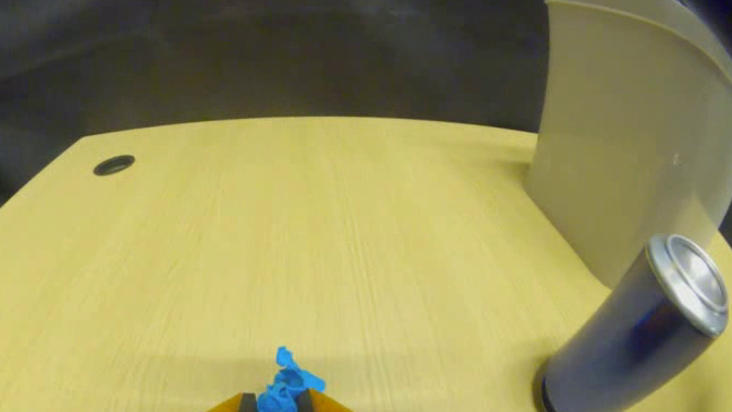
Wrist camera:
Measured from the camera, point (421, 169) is 0.40 metres away.
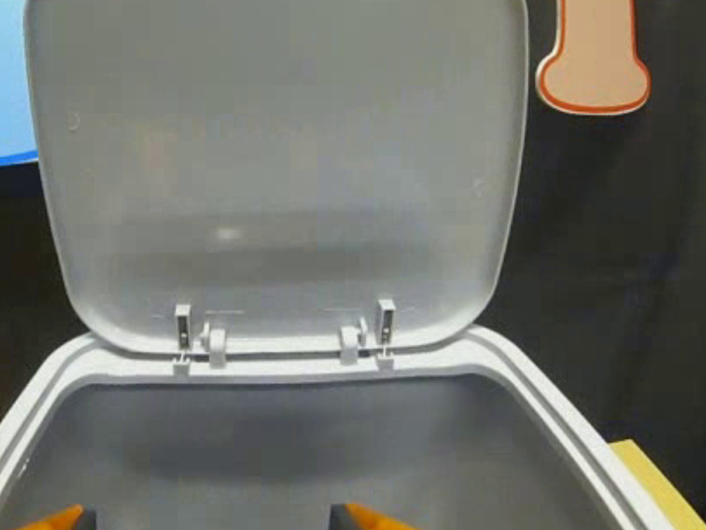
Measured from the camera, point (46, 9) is 0.15 metres away.
